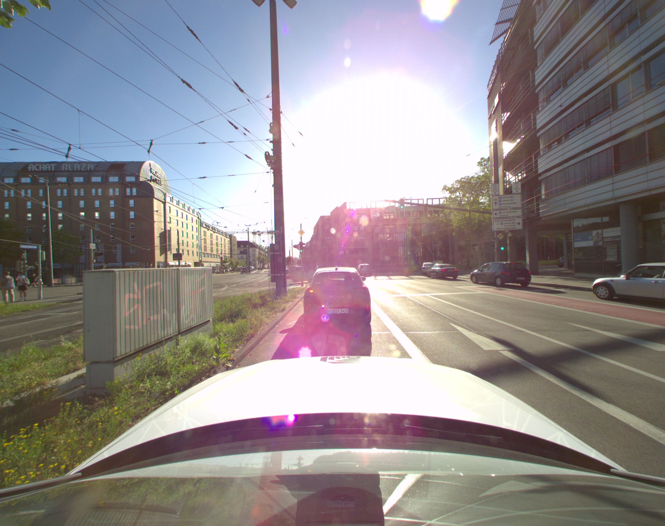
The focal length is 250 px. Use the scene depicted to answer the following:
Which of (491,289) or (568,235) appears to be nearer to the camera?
(491,289)

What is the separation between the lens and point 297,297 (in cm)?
1075

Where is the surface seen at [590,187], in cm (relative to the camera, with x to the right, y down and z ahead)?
(1477, -423, 1450)

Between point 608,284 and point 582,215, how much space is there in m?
11.4

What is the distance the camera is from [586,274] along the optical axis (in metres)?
17.7

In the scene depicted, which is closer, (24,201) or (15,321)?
(15,321)

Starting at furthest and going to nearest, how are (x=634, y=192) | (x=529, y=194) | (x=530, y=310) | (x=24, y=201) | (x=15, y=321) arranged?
(x=24, y=201)
(x=529, y=194)
(x=634, y=192)
(x=15, y=321)
(x=530, y=310)

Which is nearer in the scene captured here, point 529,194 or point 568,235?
point 529,194

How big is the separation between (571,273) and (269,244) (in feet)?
80.8

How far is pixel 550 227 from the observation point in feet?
73.3

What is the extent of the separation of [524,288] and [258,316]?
559 inches

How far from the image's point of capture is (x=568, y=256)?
2500 centimetres

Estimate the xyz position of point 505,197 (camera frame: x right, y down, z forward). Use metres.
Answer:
(13.57, -5.13, 20.11)

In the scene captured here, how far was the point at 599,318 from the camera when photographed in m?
6.42

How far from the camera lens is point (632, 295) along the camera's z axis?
28.1 ft

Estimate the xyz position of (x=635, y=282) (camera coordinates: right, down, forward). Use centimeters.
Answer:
(1014, 71, 845)

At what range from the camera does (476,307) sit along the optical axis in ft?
27.1

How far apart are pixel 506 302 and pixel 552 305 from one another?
1272mm

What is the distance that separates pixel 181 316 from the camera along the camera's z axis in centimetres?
422

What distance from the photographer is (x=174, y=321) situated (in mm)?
4024

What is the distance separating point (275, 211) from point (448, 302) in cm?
800

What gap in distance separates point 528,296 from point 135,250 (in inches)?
2940

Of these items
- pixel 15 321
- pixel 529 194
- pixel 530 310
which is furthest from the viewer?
pixel 529 194
